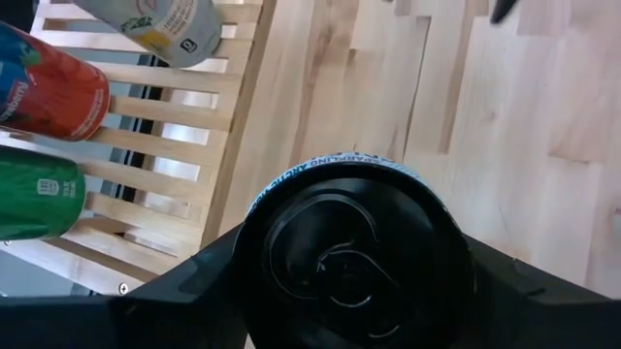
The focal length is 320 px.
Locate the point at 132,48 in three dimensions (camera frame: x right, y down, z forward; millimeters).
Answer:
(-150, -107, 259)

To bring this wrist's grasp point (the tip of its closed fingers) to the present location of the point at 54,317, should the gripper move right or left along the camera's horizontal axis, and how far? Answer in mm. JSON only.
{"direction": "left", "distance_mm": 39}

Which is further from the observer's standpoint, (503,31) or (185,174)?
(503,31)

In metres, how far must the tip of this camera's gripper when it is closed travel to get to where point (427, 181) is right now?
0.247

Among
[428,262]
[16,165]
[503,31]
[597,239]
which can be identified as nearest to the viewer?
[428,262]

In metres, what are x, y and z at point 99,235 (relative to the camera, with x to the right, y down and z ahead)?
(-0.164, 0.044, 0.239)

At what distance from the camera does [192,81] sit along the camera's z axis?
0.767 feet

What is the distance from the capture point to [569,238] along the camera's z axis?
0.932 feet

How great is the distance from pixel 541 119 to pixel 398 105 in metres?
0.140

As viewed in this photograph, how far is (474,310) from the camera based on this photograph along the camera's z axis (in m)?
0.075

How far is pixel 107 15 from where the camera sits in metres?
0.172

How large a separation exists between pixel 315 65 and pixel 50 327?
0.392 m

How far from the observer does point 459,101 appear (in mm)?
333

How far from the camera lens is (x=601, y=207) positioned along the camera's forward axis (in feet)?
0.919

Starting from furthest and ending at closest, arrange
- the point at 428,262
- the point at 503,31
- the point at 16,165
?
the point at 503,31 → the point at 16,165 → the point at 428,262

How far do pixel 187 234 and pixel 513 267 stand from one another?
19.8 cm

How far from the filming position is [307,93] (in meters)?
0.390

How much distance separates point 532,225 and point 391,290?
28.7 centimetres

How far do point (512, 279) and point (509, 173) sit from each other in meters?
0.288

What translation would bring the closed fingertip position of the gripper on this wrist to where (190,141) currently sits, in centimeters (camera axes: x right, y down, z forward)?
(-10.0, -4.6, 12.1)

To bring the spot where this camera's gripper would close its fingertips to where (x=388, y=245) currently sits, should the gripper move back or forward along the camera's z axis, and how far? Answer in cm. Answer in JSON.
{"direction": "back", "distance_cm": 3.0}

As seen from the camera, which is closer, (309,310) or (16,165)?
(309,310)

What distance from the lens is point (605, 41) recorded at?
30.0 centimetres

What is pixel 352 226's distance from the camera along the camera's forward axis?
0.080m

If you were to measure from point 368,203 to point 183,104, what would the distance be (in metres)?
0.206

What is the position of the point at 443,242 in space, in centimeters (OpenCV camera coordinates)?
(3.3, 1.6, 7.9)

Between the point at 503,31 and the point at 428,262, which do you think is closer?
the point at 428,262
